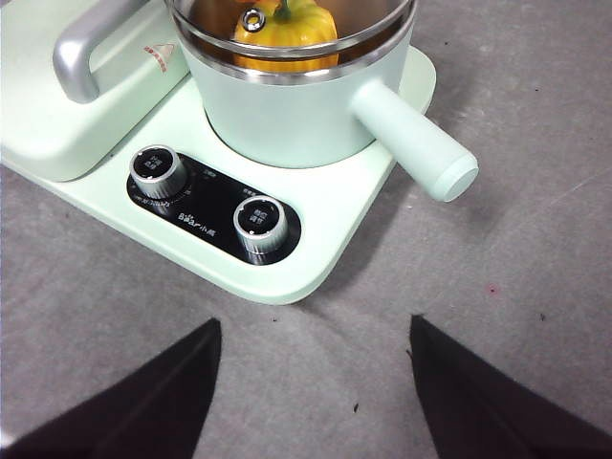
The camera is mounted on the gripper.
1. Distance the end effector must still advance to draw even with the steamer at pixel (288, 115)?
16.7 cm ahead.
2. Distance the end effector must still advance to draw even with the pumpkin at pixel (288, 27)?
23.7 cm ahead.
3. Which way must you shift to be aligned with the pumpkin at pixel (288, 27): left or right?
Going by the photo, left.
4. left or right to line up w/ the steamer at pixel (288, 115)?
Pretty sure it's left.
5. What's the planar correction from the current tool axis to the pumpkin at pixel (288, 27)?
It's 1.8 cm left and 9.4 cm up.
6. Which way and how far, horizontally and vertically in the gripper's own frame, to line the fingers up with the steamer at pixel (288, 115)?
Move 1.6 cm left and 4.1 cm up.
